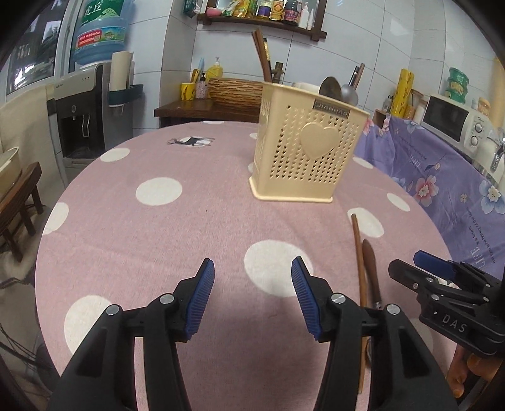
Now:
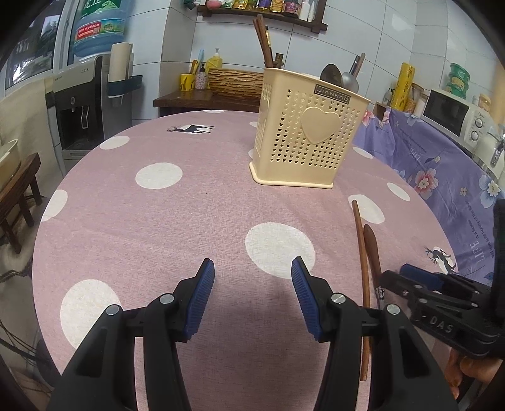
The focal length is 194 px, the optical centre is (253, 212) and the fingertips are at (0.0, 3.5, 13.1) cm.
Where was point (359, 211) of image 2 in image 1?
[358, 225]
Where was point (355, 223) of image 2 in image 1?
[354, 238]
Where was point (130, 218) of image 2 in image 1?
[131, 235]
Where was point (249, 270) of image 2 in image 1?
[248, 289]
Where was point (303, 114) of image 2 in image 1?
[302, 130]
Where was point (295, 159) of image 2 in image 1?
[294, 174]
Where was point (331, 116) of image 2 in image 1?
[330, 131]
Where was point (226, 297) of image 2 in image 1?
[225, 315]
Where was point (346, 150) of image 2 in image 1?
[345, 163]
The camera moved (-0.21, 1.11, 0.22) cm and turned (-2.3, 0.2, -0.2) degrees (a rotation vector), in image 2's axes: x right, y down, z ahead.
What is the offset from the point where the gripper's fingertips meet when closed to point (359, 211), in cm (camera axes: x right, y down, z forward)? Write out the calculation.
In image 1: (358, 225)
Lens distortion: too large to triangulate
Depth by eye ≈ 26.6 cm
Right of the camera ≈ 16.4 cm
Down from the camera ≈ -0.2 cm
Offset = (right, down, depth) - fingertips = (16.4, -0.2, 26.6) - (0.0, 3.5, 13.1) = (16.4, -3.7, 13.5) cm
Between the fingers? no
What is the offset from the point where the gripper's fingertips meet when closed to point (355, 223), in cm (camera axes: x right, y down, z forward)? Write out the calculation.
In image 1: (354, 238)
Lens distortion: too large to triangulate
Depth by eye ≈ 24.1 cm
Right of the camera ≈ 14.1 cm
Down from the camera ≈ 1.5 cm
Offset = (right, down, depth) - fingertips = (14.1, 1.5, 24.1) - (0.0, 3.5, 13.1) = (14.1, -2.0, 11.0) cm
Between the fingers? no
